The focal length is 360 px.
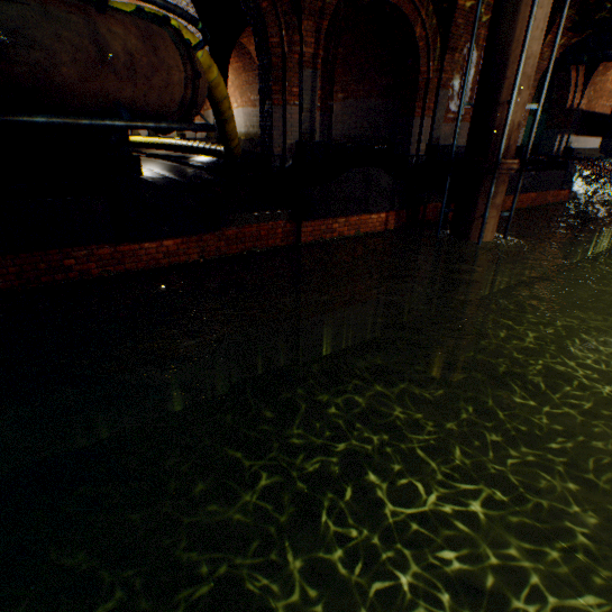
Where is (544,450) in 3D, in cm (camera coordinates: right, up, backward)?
(537, -327, -790)

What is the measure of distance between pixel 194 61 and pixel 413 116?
8867 millimetres

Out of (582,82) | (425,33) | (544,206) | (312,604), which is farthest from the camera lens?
(582,82)

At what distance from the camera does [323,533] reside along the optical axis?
616 centimetres

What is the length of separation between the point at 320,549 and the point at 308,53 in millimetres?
10069

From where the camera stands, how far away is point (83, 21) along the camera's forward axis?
3.17m

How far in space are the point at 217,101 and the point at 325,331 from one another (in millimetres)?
5459

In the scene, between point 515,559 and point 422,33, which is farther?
point 422,33

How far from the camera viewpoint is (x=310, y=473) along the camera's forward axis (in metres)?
7.00

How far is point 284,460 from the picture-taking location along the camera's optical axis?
7.20m

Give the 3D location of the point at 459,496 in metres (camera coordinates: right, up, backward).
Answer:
(2.94, -3.64, -6.74)

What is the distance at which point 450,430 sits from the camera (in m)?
8.27

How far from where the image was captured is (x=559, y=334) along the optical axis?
1223 cm

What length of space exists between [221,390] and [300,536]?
3.21m

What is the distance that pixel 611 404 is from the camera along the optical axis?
906 cm

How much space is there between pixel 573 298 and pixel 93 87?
57.3ft

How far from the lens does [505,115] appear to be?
6705 millimetres

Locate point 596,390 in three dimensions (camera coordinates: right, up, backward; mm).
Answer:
(7995, -2316, -9588)

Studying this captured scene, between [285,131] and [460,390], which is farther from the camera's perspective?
[460,390]

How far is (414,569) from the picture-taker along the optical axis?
5699 mm

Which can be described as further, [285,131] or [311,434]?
[285,131]

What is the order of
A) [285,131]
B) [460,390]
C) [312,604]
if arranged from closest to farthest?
[312,604], [285,131], [460,390]

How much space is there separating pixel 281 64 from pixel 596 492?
11294 millimetres
